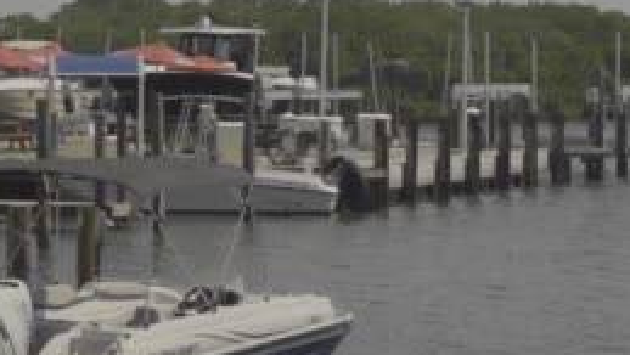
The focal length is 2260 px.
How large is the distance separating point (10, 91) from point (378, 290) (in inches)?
914

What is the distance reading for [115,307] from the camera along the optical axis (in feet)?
86.1

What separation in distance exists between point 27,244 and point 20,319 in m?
5.27

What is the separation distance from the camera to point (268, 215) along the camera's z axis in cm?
5291

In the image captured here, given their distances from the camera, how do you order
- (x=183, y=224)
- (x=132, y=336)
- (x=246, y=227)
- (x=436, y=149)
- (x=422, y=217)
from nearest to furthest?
1. (x=132, y=336)
2. (x=183, y=224)
3. (x=246, y=227)
4. (x=422, y=217)
5. (x=436, y=149)

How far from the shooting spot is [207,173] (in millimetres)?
27201

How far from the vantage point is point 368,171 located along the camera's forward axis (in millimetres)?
56717

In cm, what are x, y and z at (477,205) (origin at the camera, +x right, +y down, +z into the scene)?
(436, 75, 6037)

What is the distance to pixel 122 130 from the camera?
4946 cm

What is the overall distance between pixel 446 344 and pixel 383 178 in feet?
81.5

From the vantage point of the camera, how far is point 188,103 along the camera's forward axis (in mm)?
60499

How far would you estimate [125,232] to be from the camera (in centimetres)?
4653

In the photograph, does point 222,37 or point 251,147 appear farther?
point 222,37

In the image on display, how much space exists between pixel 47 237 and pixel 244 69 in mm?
31889

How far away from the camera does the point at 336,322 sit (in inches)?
1087

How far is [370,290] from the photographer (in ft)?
129

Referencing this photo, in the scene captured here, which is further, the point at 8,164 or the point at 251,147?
the point at 251,147

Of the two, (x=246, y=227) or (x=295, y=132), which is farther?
(x=295, y=132)

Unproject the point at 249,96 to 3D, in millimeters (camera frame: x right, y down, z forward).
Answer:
(-1684, -2090, 57860)

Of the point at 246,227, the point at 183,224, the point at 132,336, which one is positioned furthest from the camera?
the point at 246,227

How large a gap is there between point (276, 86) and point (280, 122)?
590 inches

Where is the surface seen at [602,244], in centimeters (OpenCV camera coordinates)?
(636, 148, 4999)

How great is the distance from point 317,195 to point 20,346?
2939cm
